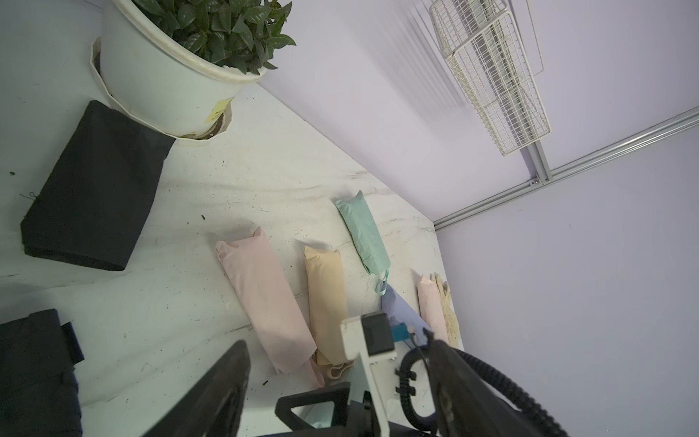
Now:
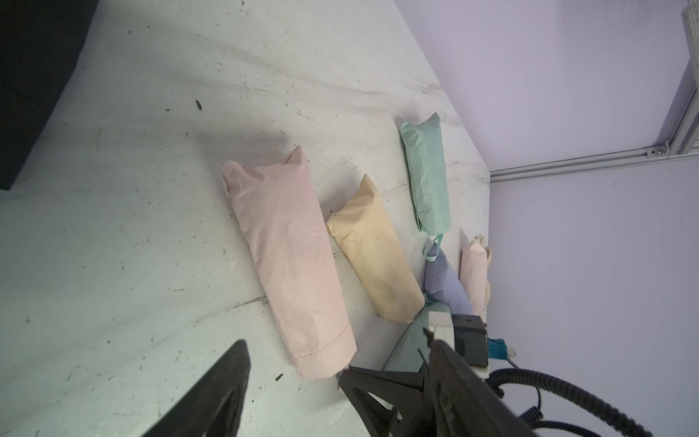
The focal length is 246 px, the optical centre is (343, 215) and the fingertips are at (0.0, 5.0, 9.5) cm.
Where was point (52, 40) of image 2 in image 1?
[143, 204]
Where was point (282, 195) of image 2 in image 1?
[250, 254]
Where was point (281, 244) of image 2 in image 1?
[253, 282]
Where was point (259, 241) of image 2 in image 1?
[240, 282]
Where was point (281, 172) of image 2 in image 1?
[249, 241]
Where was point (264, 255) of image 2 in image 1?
[243, 291]
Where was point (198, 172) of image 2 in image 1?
[205, 252]
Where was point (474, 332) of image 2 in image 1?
[378, 318]
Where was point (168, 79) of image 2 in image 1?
[187, 207]
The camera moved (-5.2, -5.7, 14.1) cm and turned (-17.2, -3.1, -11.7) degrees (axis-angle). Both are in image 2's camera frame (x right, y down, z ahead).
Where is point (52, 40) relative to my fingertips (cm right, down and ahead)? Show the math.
Match in image 1: (143, 204)
Lens distortion: small
With the camera's turn undone = (143, 204) rotated by (17.2, 3.1, 11.7) degrees = (163, 87)
Disparity in x = 163 - 52 = 111 px
Pixels from centre = 163 - 343 = -180 px
Depth = (focal length * move right - pixels from centre * move ahead) / disparity = (246 * (-5.2) - (-180) * 14.1) / 111 = (-1279.2 - (-2538)) / 111 = 1258.8 / 111 = 11.3 cm
Right of the camera ≈ -13.5 cm
Down from the camera ≈ -7.5 cm
From the fingertips = (right, down, depth) - fingertips = (-13.5, -7.5, 11.3) - (0.0, 5.0, 9.5) = (-13.5, -12.5, 1.8) cm
Would the fingertips close on that exact spot? no
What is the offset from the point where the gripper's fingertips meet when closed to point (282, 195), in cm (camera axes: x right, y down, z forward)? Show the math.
Match in image 1: (250, 254)
Lens distortion: small, but non-square pixels can throw off triangulation
Estimated depth ≈ 17.4 cm
Right of the camera = (x - centre x) * depth / focal length = (282 - 343) * 17.4 / 246 = -4.3 cm
Down from the camera = (y - centre y) * depth / focal length = (195 - 215) * 17.4 / 246 = -1.4 cm
From the fingertips = (right, down, depth) - fingertips = (-4.3, -1.4, 17.4) - (0.0, 5.0, 9.5) = (-4.3, -6.4, 7.9) cm
Would the fingertips close on that exact spot? no
